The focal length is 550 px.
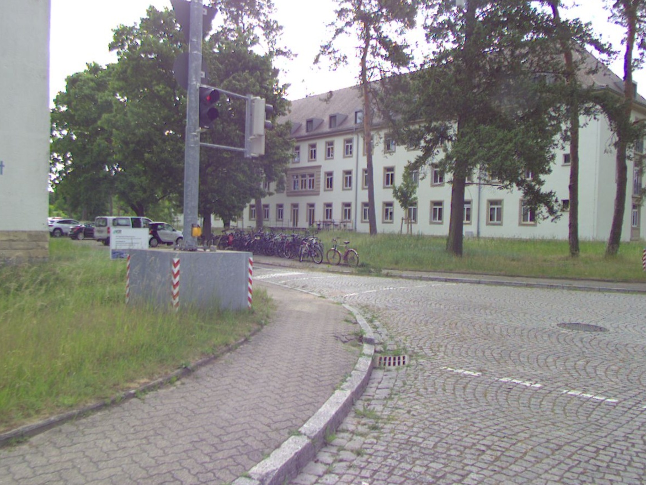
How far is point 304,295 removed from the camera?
12021 mm

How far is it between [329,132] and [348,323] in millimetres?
55919

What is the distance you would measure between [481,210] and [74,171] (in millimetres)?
39910

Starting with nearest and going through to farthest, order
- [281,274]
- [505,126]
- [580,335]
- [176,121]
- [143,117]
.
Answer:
[580,335] → [281,274] → [505,126] → [143,117] → [176,121]

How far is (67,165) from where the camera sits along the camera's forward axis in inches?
1909

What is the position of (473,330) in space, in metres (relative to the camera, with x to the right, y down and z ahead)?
(2.28, 1.30, 8.68)

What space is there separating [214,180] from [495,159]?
2054cm

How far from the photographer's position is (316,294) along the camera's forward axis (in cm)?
1243

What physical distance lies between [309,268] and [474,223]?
3366 centimetres

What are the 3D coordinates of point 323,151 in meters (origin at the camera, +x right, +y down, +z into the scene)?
(-0.07, -10.24, 64.30)

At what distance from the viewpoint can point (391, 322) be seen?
9364 mm

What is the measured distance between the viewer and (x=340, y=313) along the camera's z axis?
9530 millimetres

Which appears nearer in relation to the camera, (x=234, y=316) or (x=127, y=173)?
(x=234, y=316)

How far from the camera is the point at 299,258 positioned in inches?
918

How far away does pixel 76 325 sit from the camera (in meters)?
6.24

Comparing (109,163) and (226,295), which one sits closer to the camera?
(226,295)

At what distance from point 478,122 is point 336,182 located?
41.9 meters

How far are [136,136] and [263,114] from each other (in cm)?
1994

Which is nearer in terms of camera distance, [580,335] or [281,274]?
[580,335]

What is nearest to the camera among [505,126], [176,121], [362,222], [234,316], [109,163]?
[234,316]

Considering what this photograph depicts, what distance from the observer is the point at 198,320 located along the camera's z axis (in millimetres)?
7014

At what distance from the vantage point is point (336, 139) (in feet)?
206

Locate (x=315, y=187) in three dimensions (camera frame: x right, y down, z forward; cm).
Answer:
(-96, -624, 6503)
